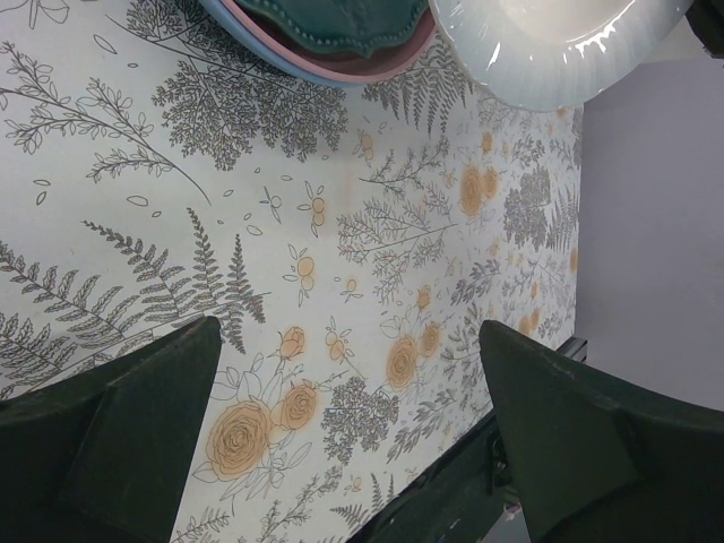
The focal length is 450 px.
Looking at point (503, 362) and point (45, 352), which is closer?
point (503, 362)

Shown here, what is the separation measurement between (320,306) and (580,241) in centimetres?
61.0

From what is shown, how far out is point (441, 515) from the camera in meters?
0.412

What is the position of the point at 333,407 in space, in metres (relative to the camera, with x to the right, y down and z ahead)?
(-0.013, 0.084, 0.284)

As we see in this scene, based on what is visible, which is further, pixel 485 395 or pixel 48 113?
pixel 485 395

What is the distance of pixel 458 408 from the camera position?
0.420 meters

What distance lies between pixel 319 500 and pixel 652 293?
2.093 feet

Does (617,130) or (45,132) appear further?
(617,130)

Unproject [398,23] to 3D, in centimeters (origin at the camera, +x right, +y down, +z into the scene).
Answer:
(2.5, -13.9, 24.2)

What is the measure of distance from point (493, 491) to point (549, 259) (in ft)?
0.982

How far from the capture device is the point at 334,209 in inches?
10.60

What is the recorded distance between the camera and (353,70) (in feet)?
0.723

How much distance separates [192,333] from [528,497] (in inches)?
3.89

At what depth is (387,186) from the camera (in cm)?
30.8

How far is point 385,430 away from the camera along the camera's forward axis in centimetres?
32.9

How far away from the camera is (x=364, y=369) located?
0.305 m

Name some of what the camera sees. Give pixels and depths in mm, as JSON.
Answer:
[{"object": "pinkish plate", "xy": [341, 70], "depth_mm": 215}, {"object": "teal scalloped plate", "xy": [341, 20], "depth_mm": 212}]

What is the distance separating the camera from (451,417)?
1.346ft
